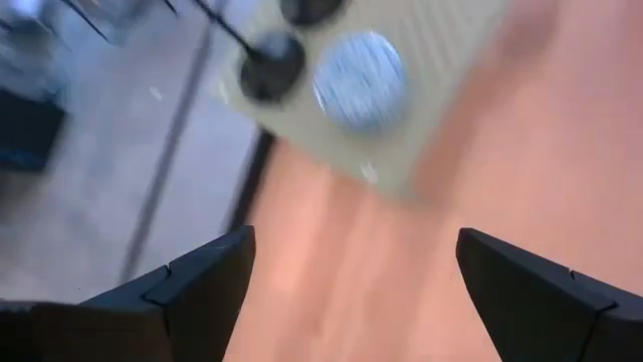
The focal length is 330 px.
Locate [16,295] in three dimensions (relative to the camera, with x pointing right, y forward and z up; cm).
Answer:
(-200.7, 210.2, -72.2)

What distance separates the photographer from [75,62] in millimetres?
2296

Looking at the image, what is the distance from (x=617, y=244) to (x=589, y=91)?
0.144m

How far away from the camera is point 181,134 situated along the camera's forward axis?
5.738 feet

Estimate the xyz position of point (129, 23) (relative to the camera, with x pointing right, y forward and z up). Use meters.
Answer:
(-1.255, 2.067, 1.031)

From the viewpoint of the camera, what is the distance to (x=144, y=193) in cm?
178.1

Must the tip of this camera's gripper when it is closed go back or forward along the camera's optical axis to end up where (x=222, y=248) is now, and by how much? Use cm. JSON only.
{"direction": "back", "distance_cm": 2.5}

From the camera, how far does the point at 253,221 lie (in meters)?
0.435

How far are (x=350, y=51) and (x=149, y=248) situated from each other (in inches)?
70.76

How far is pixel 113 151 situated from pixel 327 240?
2.040 m

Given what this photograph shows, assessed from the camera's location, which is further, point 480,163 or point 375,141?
point 480,163

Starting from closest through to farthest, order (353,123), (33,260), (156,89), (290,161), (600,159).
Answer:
(353,123) → (600,159) → (290,161) → (156,89) → (33,260)

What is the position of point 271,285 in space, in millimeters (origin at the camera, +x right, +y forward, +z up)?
(-66, 407, -126)

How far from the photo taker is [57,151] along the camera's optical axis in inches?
86.33

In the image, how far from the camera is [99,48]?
7.246ft

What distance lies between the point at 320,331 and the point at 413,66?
29.5 centimetres

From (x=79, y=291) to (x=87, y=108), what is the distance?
3.826 feet

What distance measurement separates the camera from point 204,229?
1565 millimetres

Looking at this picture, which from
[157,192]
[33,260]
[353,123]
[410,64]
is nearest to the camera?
[353,123]

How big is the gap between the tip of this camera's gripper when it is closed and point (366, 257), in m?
0.266

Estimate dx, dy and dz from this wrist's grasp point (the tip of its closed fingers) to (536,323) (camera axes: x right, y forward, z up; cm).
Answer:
(3.7, -3.8, -1.2)

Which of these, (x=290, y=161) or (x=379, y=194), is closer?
(x=379, y=194)

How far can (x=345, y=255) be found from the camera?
375 mm

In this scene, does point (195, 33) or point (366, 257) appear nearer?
point (366, 257)

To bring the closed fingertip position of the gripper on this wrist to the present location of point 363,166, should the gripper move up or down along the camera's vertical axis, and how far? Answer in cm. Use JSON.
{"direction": "up", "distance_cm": 3.2}

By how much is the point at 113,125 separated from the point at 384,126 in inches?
88.54

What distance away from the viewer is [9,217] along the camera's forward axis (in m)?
2.286
